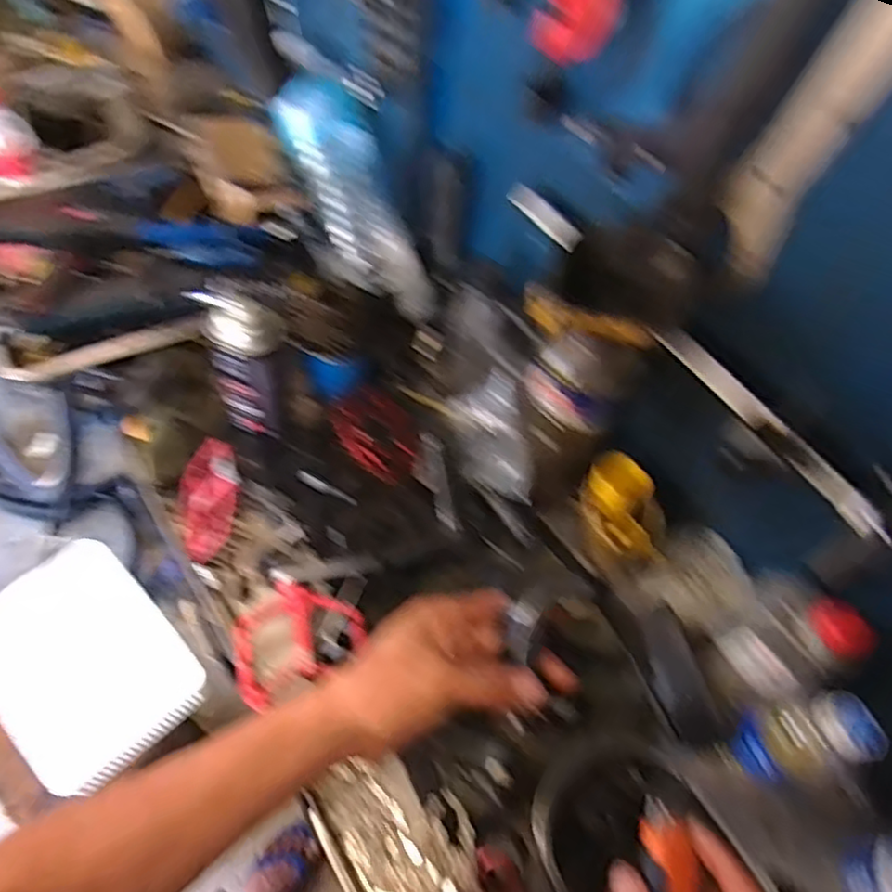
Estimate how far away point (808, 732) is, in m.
0.481
